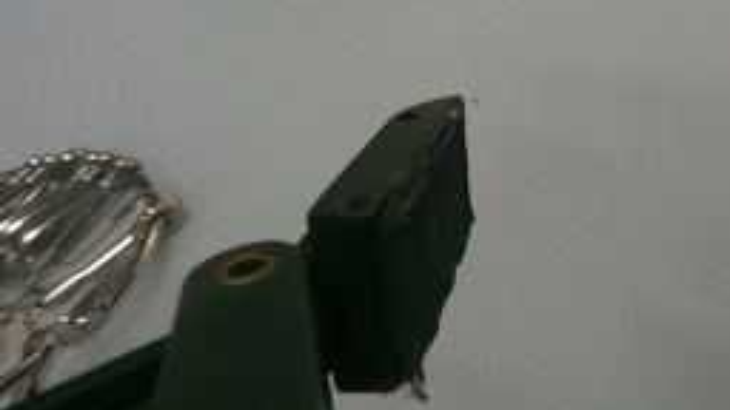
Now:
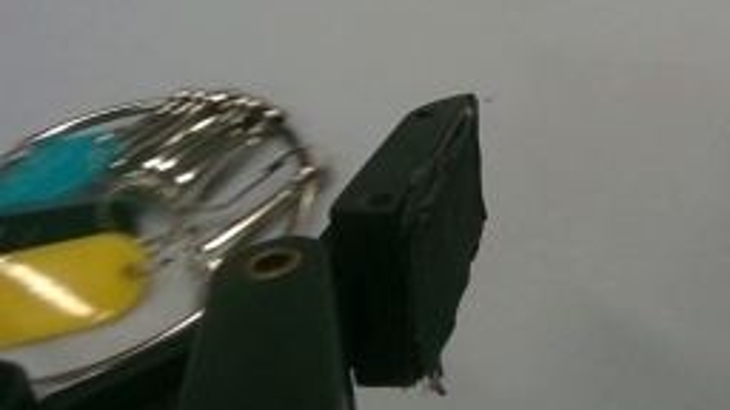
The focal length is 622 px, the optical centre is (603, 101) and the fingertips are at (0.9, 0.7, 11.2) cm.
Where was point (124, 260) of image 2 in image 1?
out of view
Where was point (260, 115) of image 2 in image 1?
[111, 167]
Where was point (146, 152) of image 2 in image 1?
out of view
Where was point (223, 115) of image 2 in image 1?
[73, 173]
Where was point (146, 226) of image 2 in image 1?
out of view
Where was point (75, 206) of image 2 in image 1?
out of view
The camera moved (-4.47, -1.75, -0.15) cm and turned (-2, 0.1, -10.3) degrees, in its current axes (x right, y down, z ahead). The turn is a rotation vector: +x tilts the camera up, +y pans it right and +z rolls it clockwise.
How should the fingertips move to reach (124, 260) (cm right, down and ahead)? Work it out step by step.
Same point in image 1: out of view, so can't triangulate
Estimated depth ≈ 15.5 cm
Right of the camera ≈ -12.1 cm
Down from the camera ≈ 4.0 cm
From the fingertips = (right, down, depth) - fingertips = (-12.1, 4.0, 15.5) - (0.9, 0.7, 11.2) = (-13.0, 3.3, 4.3) cm
Between the fingers? no
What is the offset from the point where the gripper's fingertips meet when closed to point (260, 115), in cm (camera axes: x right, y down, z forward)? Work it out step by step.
Same point in image 1: (111, 167)
Lens distortion: small
Without the rotation = (111, 167) rotated by (2, -0.1, 10.3) degrees = (108, 56)
Disparity in x = 108 - 260 = -152 px
Pixels from centre = 108 - 603 = -495 px
Depth = (focal length · move right - pixels from centre · move ahead) / disparity = (622 · (-4.47) - (-495) · (-0.15)) / (-152) = (-2780.34 - 74.25) / (-152) = -2854.59 / (-152) = 18.8 cm
Right of the camera = (x - centre x) · depth / focal length = (260 - 603) · 18.8 / 622 = -10.4 cm
Down from the camera = (y - centre y) · depth / focal length = (115 - 101) · 18.8 / 622 = 0.4 cm
From the fingertips = (right, down, depth) - fingertips = (-10.4, 0.4, 18.8) - (0.9, 0.7, 11.2) = (-11.3, -0.3, 7.6) cm
Between the fingers? no
